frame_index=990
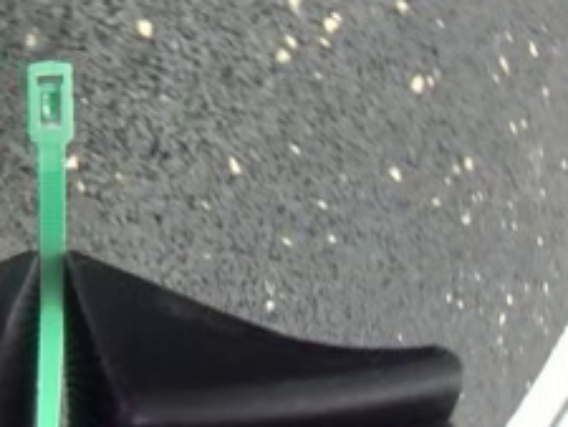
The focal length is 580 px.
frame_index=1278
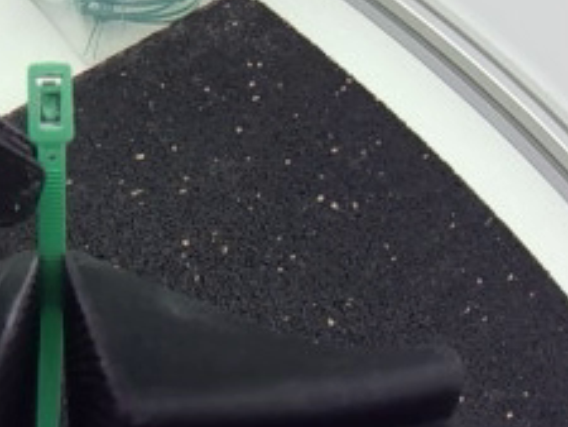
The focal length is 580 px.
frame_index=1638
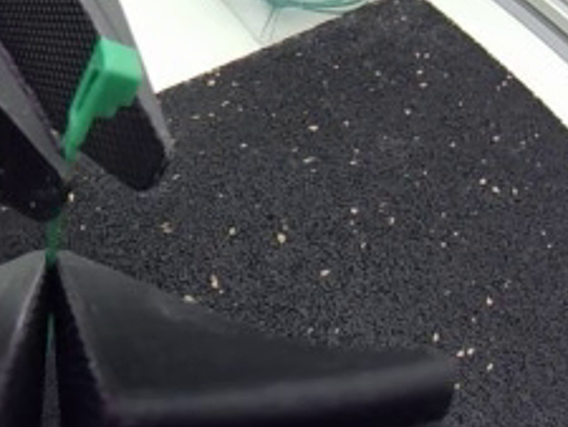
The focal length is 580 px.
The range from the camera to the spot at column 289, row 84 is 43.4 cm.
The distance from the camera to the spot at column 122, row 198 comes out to 37.0 cm.
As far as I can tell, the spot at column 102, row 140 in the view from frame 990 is 16.5 cm from the camera.
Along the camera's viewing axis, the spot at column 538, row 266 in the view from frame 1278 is 41.5 cm out.
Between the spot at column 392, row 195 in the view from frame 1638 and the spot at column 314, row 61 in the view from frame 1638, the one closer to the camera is the spot at column 392, row 195 in the view from frame 1638.
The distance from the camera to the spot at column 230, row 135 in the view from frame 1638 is 40.4 cm.
